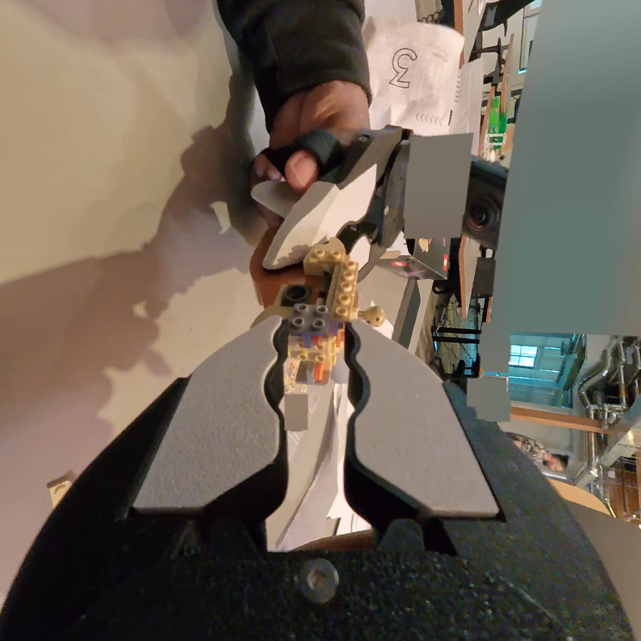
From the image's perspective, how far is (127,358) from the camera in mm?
200

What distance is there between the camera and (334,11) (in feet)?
0.806

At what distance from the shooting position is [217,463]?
0.224 ft

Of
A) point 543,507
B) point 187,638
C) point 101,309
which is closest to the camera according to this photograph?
point 187,638

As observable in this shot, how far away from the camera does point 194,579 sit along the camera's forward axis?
0.046m

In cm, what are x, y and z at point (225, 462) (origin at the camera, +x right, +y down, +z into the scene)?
(-2.0, 3.0, 6.8)

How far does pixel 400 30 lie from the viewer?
42.4cm

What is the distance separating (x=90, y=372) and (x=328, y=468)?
0.310 m

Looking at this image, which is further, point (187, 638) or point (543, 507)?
point (543, 507)

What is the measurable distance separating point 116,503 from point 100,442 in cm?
15.7

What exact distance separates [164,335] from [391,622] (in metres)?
0.214

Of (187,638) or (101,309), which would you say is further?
(101,309)

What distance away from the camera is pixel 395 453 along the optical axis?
0.072 meters

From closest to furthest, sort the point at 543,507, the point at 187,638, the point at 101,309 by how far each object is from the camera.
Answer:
the point at 187,638, the point at 543,507, the point at 101,309

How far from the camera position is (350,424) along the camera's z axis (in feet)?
0.261

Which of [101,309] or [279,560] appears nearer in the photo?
[279,560]

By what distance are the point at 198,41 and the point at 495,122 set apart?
13.322 feet

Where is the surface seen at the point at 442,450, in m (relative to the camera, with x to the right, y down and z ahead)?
(0.027, 0.029, 0.073)

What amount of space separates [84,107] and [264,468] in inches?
8.19

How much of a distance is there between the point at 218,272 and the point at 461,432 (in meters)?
0.223

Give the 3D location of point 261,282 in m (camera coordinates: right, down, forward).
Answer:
(-0.029, -0.018, 0.170)

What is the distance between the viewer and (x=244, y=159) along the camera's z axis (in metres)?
0.283

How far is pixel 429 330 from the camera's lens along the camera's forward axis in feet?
16.445
